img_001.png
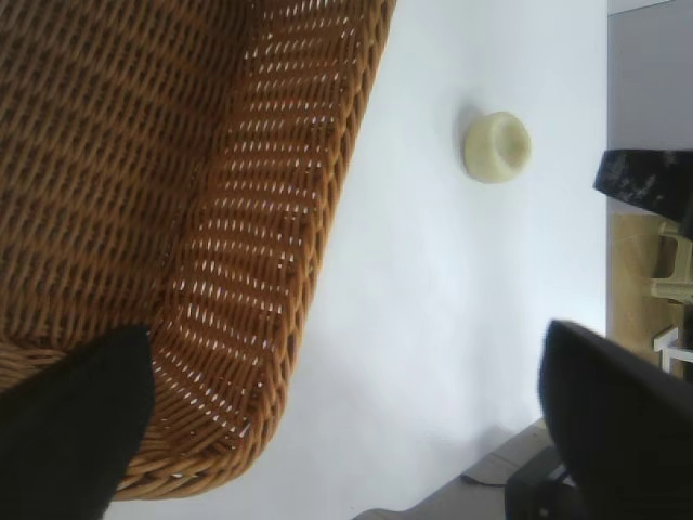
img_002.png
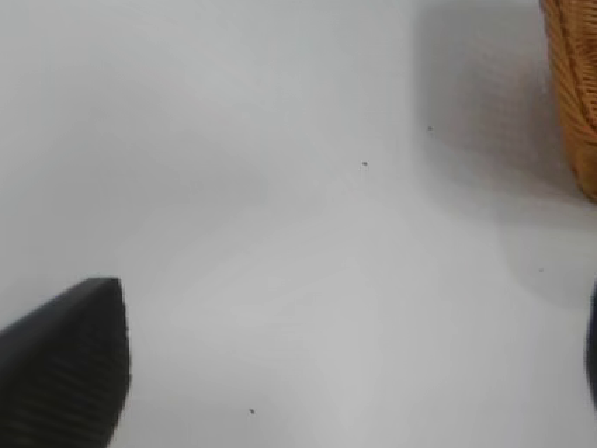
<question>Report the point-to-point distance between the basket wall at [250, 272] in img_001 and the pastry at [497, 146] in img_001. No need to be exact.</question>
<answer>About 0.27 metres</answer>
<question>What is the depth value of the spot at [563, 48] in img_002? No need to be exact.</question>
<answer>About 0.39 metres</answer>
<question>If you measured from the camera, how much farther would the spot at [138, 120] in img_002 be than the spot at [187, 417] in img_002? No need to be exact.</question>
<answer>About 0.11 metres</answer>
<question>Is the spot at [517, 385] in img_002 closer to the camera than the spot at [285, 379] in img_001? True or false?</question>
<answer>False</answer>
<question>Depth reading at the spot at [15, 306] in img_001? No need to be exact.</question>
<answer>About 0.24 metres</answer>
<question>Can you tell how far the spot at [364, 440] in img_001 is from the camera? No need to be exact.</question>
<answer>About 0.42 metres</answer>
